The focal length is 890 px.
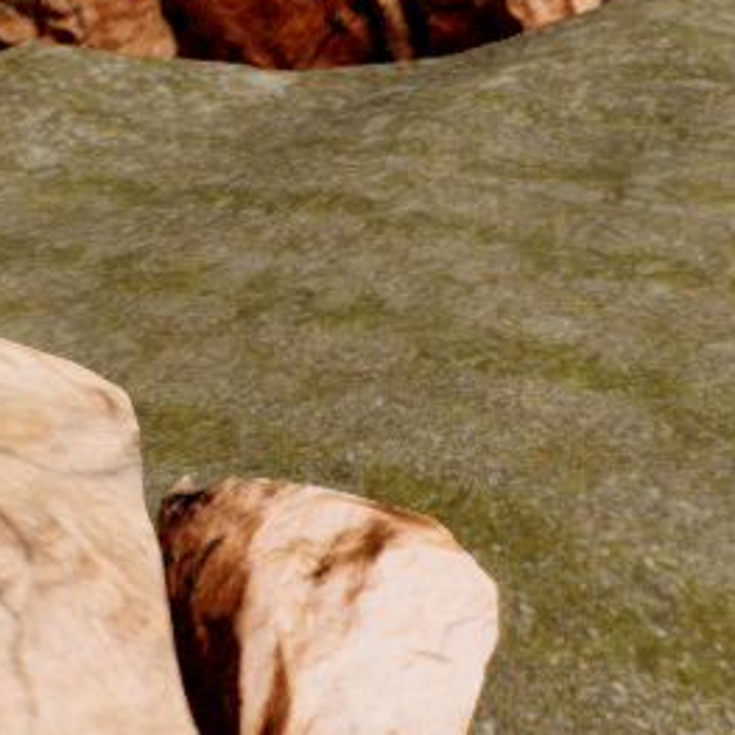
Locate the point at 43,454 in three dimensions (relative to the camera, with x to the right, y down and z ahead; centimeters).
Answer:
(-312, 82, 856)

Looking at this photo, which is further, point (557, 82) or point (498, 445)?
point (557, 82)

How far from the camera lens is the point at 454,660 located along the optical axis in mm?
6388

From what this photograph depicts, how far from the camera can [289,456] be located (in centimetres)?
915

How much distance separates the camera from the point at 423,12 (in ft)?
86.5

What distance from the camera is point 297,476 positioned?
29.0 feet

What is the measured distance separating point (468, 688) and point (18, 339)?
29.4 ft

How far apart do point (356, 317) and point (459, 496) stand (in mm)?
4089

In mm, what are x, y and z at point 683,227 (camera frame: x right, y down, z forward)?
(4758, -2137, 13565)

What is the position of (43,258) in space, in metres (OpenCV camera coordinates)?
(-5.75, -1.95, 15.57)

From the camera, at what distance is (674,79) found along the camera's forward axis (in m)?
20.2

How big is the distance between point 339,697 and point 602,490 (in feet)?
11.1

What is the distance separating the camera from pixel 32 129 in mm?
22253

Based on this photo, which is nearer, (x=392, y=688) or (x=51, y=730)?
(x=51, y=730)

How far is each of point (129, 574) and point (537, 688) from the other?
3431 millimetres

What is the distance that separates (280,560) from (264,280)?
6.89 metres

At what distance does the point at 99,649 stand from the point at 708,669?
14.0ft

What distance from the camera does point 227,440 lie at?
9544mm

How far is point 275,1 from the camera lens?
26177mm

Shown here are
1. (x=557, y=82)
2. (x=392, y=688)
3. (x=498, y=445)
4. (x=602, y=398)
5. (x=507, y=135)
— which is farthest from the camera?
(x=557, y=82)

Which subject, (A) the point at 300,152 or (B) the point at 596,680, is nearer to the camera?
(B) the point at 596,680

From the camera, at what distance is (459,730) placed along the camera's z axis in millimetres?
5923

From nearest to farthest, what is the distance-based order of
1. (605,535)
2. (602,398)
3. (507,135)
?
(605,535) → (602,398) → (507,135)
